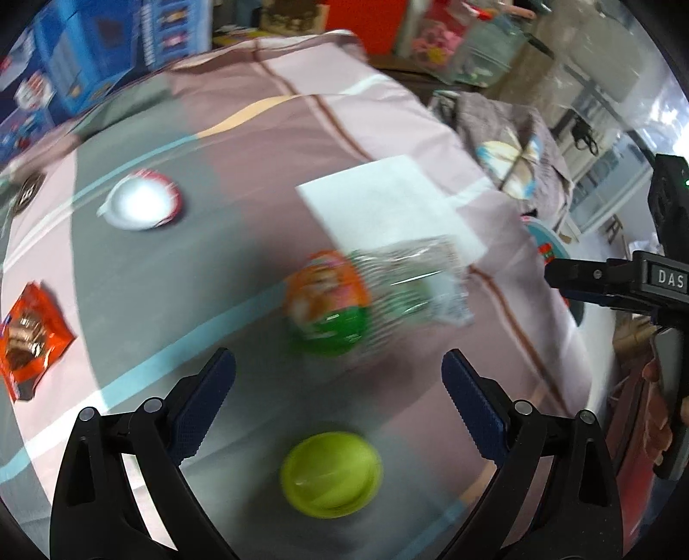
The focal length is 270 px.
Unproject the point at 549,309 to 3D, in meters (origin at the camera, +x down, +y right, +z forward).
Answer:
(0.030, 0.218, 0.206)

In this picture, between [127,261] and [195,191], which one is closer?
[127,261]

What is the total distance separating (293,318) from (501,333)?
0.570ft

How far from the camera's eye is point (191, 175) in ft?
0.659

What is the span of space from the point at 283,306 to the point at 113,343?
0.126 meters

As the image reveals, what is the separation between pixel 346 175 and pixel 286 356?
0.165 m

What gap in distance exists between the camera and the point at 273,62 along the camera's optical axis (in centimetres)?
28.8

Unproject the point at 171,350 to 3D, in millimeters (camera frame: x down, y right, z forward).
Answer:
(44, -104, 139)

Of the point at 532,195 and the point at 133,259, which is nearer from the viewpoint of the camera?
the point at 133,259

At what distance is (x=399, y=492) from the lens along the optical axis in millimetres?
126

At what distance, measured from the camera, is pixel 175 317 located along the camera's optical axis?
0.148 metres

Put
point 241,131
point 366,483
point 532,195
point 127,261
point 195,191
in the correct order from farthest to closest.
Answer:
point 532,195
point 241,131
point 195,191
point 127,261
point 366,483

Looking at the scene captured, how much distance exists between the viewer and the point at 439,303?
0.149 meters

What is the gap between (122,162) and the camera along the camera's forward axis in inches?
7.57

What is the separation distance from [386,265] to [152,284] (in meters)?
0.166

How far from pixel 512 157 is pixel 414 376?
1.506 ft

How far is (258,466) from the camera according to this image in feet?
0.395

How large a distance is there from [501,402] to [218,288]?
0.167 metres

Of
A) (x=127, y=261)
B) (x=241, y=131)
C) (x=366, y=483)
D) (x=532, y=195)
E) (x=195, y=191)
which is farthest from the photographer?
(x=532, y=195)

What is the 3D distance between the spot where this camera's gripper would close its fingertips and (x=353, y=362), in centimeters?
3.7

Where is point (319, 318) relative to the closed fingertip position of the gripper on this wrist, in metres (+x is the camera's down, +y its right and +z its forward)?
(-0.014, -0.009, 0.011)

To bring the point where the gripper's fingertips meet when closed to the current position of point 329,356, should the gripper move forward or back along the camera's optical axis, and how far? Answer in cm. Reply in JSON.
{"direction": "forward", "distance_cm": 2.7}

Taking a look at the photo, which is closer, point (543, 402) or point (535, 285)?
point (543, 402)

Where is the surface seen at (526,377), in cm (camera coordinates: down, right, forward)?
(8.6, 16.7, 17.9)

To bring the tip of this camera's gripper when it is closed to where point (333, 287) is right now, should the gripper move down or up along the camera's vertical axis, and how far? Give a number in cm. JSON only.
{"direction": "up", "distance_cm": 3.1}

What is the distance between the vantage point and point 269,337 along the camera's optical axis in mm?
158

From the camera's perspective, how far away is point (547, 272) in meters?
0.128
